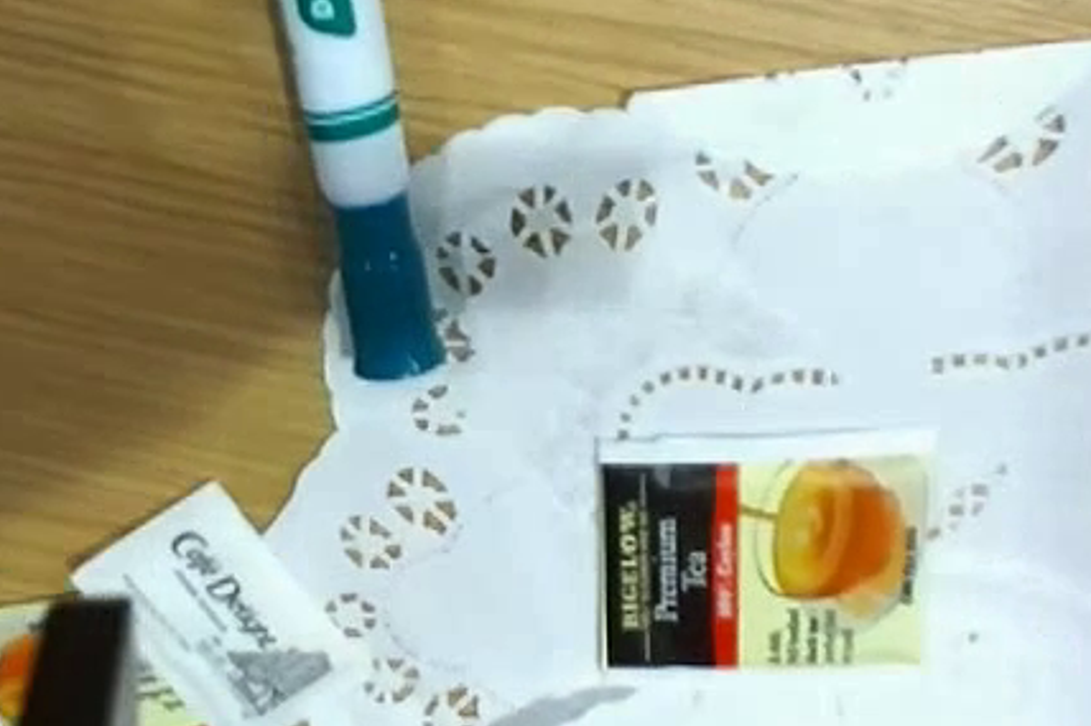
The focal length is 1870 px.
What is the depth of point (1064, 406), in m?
0.36
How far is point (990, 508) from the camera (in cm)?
37.2
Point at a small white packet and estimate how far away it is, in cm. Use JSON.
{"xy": [251, 650], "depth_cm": 40.5}
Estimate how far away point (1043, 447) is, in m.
0.36
